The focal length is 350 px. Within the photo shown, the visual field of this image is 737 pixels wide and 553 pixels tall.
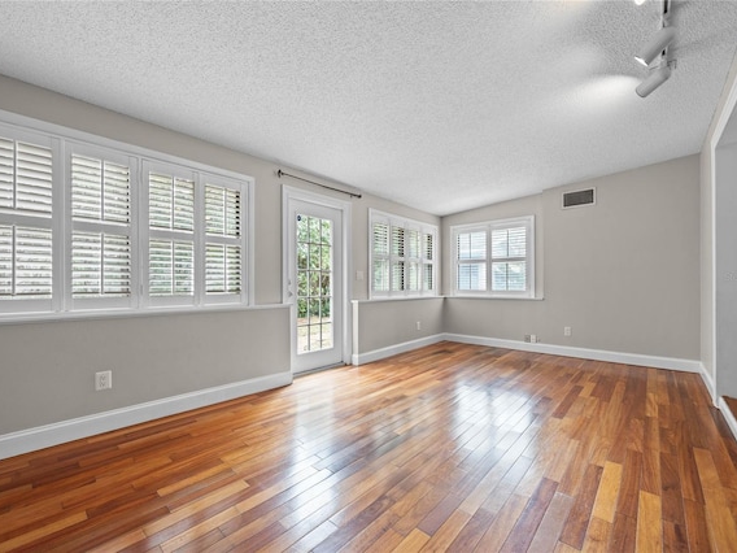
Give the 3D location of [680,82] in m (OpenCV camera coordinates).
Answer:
(2.43, -1.52, 2.82)

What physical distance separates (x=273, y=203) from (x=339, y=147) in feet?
2.98

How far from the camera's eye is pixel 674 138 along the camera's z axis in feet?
12.4

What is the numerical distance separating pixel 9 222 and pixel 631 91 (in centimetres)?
459

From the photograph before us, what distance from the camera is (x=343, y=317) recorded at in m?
4.53

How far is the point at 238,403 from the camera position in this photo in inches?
122

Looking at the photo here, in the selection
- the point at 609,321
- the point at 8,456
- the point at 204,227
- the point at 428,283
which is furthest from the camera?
the point at 428,283

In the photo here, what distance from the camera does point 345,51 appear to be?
2.15 metres

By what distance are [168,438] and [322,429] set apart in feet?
3.57

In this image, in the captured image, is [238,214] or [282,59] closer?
[282,59]

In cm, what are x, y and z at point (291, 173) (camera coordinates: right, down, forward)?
(-87, -114, 382)

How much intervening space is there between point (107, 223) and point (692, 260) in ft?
20.1

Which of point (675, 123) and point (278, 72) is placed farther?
point (675, 123)

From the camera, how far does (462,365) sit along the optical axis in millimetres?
4600

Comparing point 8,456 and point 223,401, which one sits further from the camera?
point 223,401

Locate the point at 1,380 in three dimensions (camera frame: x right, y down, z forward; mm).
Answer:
(-2299, 654, 2083)

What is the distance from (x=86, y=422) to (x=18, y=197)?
1.57m

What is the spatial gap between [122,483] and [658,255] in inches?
230

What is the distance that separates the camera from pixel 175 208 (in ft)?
9.57

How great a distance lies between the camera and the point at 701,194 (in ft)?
13.8

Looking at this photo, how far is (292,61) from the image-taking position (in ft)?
7.21

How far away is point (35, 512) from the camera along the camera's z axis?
1.62 metres

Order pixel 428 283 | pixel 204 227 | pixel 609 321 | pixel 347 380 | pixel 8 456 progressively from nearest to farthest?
pixel 8 456 → pixel 204 227 → pixel 347 380 → pixel 609 321 → pixel 428 283
